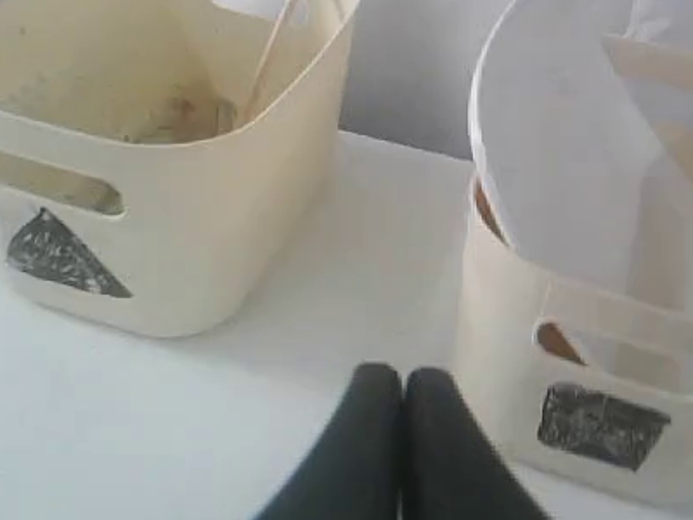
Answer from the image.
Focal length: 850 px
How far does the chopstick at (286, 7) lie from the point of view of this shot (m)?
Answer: It's roughly 0.579m from the lens.
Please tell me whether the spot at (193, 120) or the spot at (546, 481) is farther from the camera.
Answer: The spot at (193, 120), by depth.
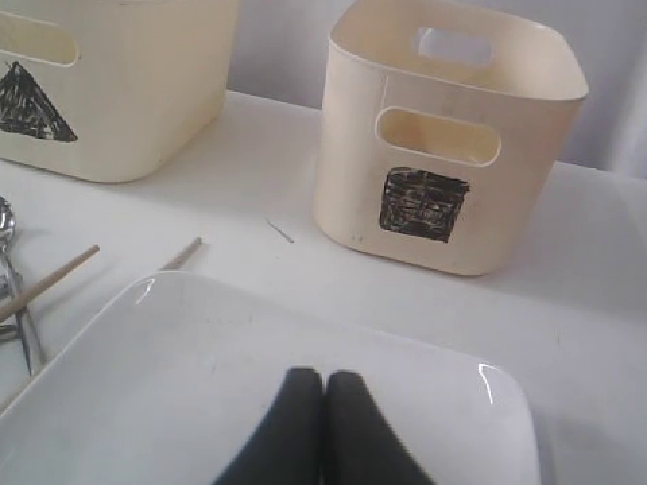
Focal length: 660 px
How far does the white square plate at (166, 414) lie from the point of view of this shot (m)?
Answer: It's roughly 0.332m from the lens.
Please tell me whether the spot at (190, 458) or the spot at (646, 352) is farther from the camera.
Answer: The spot at (646, 352), by depth.
